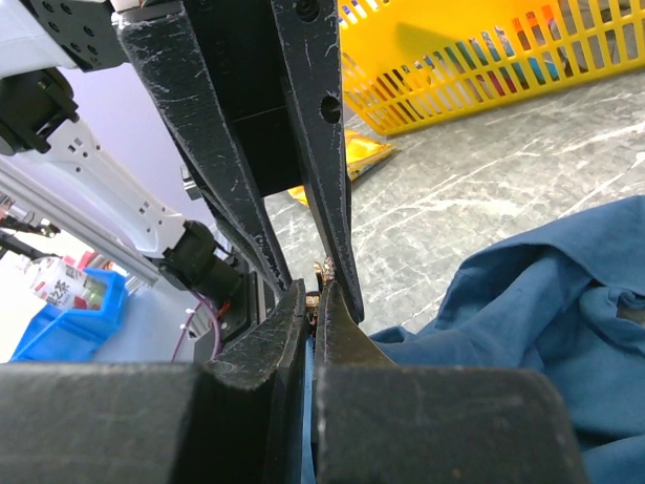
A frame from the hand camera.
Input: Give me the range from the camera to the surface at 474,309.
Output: about 0.331 meters
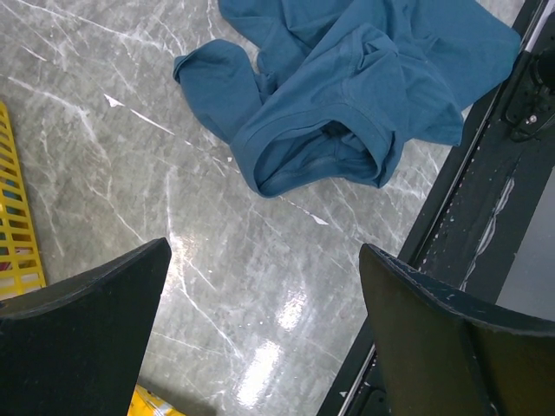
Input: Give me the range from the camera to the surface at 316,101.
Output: about 0.358 meters
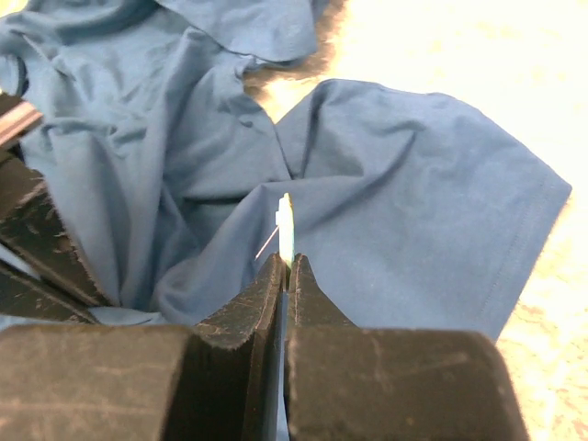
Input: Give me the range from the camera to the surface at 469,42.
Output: about 0.282 meters
